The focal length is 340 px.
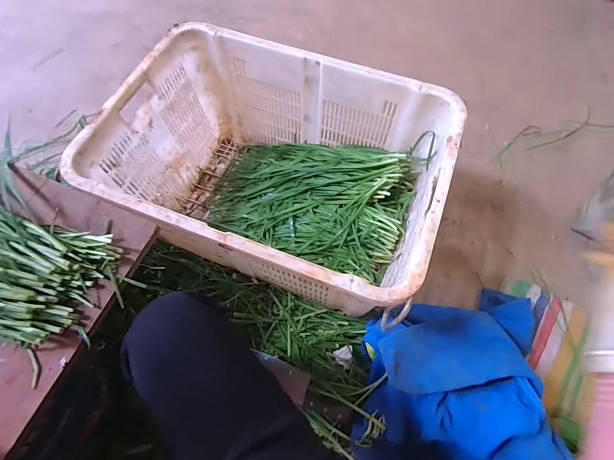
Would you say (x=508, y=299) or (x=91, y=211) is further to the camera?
(x=508, y=299)

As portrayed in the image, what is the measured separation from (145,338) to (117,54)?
47.19 inches

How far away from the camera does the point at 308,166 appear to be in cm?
88.4

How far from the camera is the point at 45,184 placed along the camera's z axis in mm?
601

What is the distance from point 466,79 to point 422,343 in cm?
94.2

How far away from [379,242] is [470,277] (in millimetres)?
310

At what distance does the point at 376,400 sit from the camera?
0.717 m

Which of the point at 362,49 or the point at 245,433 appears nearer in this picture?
the point at 245,433

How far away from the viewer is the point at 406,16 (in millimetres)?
1293

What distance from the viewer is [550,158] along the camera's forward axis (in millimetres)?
1067

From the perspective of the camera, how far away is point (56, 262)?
0.495 meters

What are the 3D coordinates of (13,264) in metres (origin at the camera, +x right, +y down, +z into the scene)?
(-0.414, 0.048, 0.475)

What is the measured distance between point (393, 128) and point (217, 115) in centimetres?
51.9

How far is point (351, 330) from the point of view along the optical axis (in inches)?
31.43

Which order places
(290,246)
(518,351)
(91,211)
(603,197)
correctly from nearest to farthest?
(91,211)
(518,351)
(290,246)
(603,197)

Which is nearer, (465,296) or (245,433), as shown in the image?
(245,433)

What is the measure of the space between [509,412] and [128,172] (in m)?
0.925

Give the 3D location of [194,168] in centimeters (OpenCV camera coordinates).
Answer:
(-33.7, -18.5, 101.2)

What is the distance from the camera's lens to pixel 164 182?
915 millimetres

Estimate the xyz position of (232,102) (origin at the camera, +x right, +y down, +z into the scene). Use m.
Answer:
(-0.209, -0.354, 0.940)

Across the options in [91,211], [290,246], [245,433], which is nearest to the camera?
[245,433]

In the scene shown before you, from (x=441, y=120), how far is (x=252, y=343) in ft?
2.142

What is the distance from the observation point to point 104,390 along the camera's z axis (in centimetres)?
62.8
